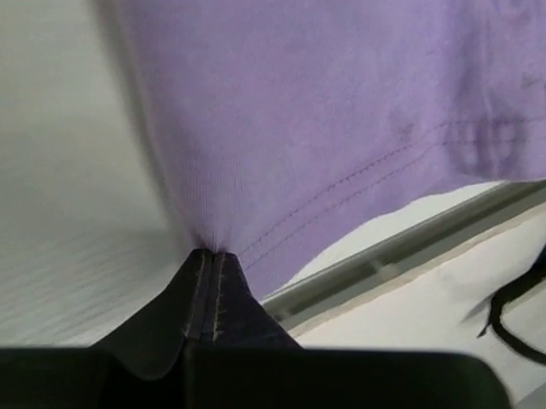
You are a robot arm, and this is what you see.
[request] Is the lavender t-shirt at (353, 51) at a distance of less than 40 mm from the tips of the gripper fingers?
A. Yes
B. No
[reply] B.
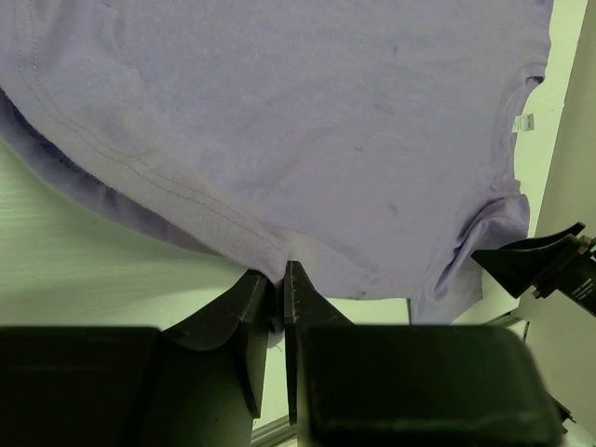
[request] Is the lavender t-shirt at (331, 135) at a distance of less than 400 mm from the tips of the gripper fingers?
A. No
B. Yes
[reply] B.
